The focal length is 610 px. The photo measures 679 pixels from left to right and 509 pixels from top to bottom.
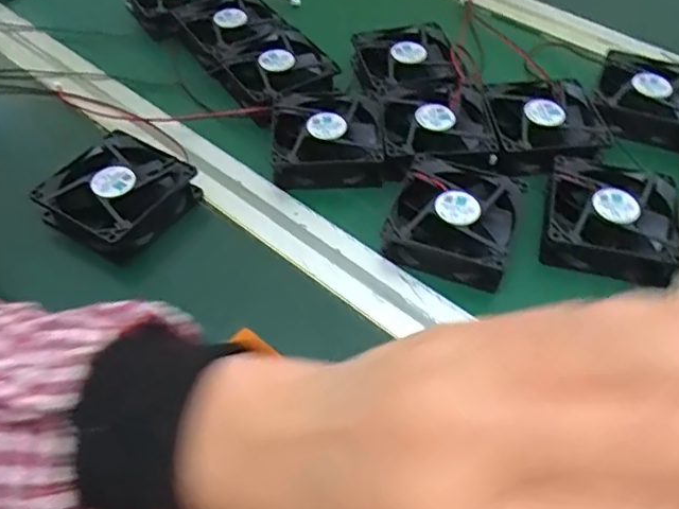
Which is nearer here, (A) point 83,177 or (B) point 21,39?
(A) point 83,177

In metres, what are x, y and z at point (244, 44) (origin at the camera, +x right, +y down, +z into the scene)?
(-0.082, -0.182, 0.528)

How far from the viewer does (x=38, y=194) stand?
0.400 meters

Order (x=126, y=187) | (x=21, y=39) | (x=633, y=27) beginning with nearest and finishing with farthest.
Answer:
(x=126, y=187) → (x=21, y=39) → (x=633, y=27)

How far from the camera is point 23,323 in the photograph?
236 millimetres

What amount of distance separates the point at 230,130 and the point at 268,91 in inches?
1.87

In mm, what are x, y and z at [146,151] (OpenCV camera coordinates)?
(-138, -74, 437)

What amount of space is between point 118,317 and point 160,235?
0.207 m

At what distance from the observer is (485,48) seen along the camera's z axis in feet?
1.799

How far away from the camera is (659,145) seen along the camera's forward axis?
0.459 m

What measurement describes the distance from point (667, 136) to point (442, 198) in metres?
0.197

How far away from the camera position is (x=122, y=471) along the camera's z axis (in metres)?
0.231

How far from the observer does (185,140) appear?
0.457 m

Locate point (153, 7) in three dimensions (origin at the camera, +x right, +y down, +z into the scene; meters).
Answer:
(-0.172, -0.228, 0.566)

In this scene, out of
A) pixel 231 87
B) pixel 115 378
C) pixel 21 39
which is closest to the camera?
pixel 115 378

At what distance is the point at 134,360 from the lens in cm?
21.2

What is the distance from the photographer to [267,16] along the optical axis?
0.544m

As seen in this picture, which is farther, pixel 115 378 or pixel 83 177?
pixel 83 177

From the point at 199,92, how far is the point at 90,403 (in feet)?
1.224

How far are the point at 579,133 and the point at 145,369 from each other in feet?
1.168

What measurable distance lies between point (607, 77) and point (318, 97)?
0.227 m

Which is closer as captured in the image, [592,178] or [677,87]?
[592,178]

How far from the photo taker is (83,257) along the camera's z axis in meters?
0.426
